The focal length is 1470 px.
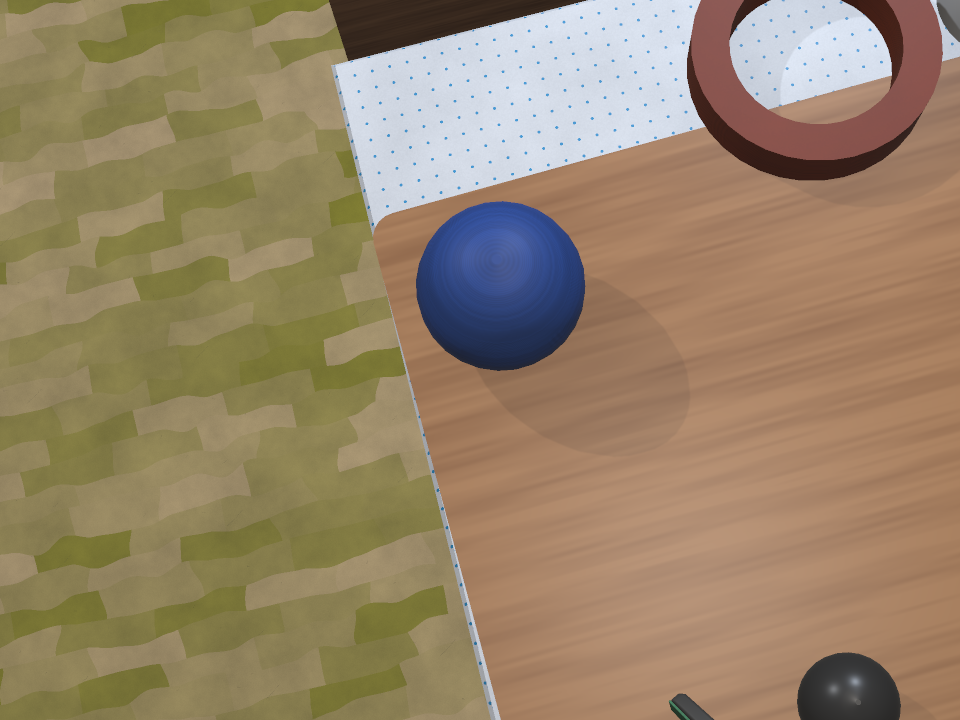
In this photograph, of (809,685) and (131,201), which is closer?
(809,685)

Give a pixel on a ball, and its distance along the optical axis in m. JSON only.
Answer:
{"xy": [848, 690], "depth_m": 0.564}

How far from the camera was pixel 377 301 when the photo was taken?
1.573 meters

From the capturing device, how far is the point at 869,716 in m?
0.561

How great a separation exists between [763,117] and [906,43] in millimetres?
72

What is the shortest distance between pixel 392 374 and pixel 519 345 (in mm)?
966

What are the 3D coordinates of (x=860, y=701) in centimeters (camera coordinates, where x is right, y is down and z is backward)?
(14.6, 13.1, -56.2)

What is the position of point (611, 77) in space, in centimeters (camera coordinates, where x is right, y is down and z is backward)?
(6.1, -13.1, -67.8)

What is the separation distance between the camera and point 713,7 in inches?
25.80

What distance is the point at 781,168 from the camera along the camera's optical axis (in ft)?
2.130

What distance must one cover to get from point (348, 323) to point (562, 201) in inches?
36.42

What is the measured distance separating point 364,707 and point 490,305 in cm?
96.6

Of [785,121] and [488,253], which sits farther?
[785,121]

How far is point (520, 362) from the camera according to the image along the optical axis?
0.603 metres

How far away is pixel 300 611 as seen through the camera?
1495mm

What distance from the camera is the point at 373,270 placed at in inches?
62.30

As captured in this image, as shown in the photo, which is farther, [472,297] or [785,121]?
[785,121]

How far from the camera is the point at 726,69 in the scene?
0.648 metres
